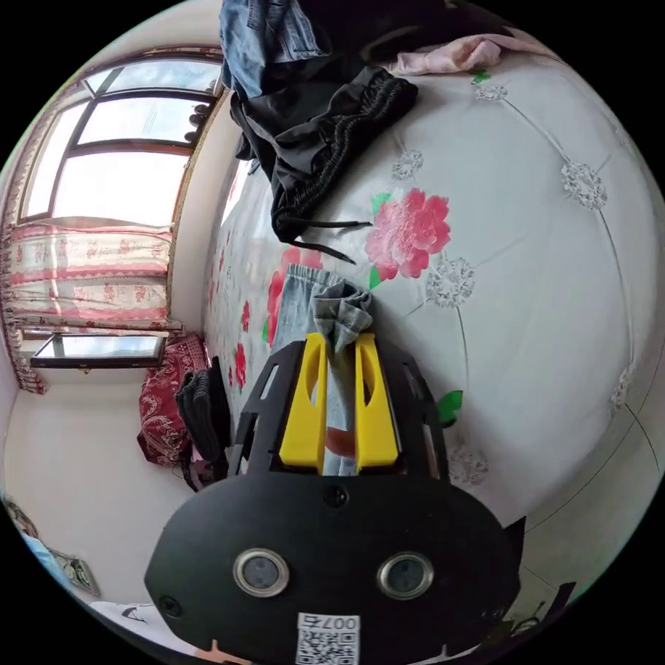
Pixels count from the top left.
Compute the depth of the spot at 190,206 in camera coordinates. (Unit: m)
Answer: In this image, the depth of the spot at 190,206 is roughly 1.142 meters.
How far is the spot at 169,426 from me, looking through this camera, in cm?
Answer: The spot at 169,426 has a depth from the camera of 91.4 centimeters.
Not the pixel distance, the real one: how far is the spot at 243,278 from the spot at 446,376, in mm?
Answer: The distance from the spot at 243,278 to the spot at 446,376 is 567 millimeters.
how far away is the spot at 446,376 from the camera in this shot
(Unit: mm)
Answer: Looking through the camera, the spot at 446,376 is about 112 millimeters away.
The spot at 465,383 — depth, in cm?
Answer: The spot at 465,383 appears at a camera distance of 10.2 centimeters.
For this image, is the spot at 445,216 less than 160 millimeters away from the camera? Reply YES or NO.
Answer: YES
